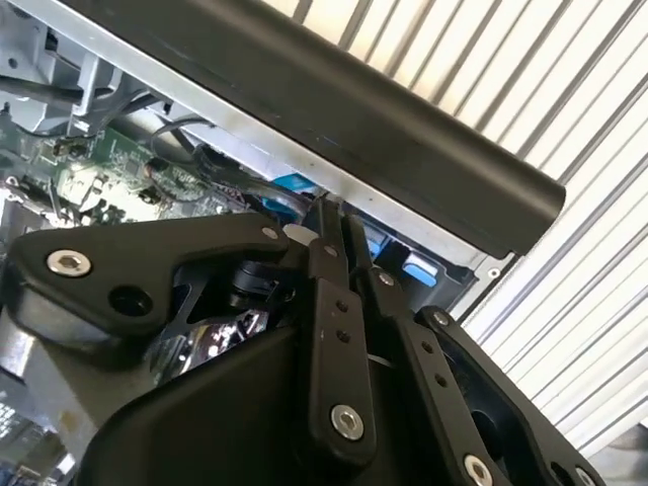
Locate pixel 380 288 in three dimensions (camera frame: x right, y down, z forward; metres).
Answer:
(0.017, 0.014, 0.121)

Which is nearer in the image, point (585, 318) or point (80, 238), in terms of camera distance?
point (80, 238)

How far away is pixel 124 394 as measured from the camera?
2.56 inches

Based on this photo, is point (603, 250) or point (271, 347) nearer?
point (271, 347)

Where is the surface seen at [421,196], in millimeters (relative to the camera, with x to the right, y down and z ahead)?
(40, -18, 162)

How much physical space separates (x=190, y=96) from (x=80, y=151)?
0.815 ft

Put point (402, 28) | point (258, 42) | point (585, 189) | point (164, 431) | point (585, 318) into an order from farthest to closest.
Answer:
point (585, 318), point (585, 189), point (402, 28), point (258, 42), point (164, 431)

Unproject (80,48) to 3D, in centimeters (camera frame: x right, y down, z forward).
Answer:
(-14.0, -11.2, 22.9)

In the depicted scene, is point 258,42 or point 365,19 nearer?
point 258,42

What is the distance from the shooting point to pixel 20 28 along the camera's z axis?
233 millimetres

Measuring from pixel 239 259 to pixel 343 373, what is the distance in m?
0.043

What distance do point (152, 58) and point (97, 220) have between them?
0.832ft

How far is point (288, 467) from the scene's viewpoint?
0.062m

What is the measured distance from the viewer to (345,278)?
0.373ft

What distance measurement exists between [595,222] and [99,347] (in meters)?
0.360

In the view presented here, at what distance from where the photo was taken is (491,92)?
11.52 inches

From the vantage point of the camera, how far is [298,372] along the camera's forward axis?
0.253 ft

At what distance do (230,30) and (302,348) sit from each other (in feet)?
0.413

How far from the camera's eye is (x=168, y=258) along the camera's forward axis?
83 millimetres

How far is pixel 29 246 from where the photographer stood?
0.068 m

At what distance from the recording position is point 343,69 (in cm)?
15.4

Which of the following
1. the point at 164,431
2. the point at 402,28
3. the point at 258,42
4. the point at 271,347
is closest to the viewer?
the point at 164,431

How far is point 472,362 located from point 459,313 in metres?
0.084
